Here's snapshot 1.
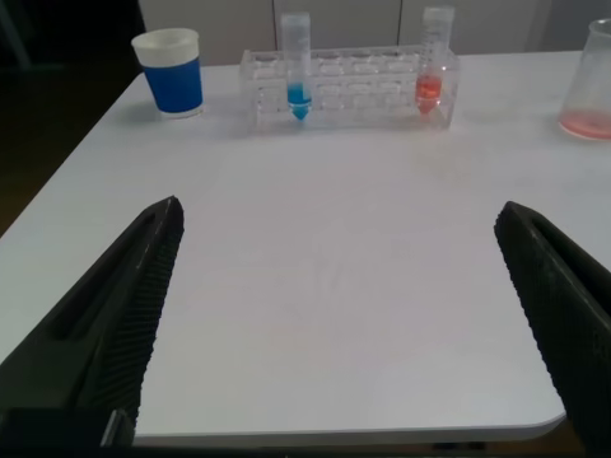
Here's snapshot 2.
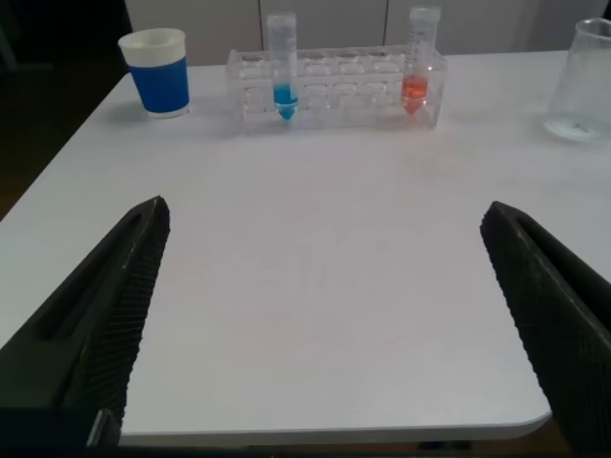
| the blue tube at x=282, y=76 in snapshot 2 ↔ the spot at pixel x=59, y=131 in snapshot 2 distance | 2.18 meters |
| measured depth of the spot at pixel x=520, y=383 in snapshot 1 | 0.24 meters |
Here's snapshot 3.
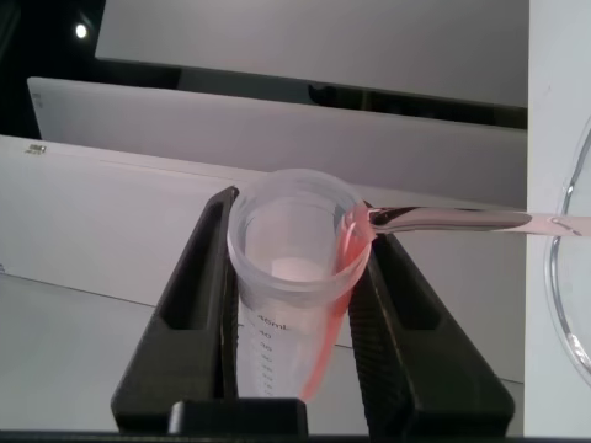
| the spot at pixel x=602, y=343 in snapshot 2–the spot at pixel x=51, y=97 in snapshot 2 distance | 3.05 meters |
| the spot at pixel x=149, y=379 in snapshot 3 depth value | 0.06 meters |
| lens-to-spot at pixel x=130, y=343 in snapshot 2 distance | 0.08 meters |
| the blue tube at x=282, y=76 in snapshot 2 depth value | 0.45 meters |
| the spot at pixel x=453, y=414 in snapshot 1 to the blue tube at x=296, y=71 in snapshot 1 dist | 0.36 meters |
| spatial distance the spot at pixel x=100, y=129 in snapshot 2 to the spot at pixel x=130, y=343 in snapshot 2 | 0.49 meters |
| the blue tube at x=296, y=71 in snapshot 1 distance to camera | 0.44 meters |
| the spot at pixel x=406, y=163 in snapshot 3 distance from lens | 1.04 meters |
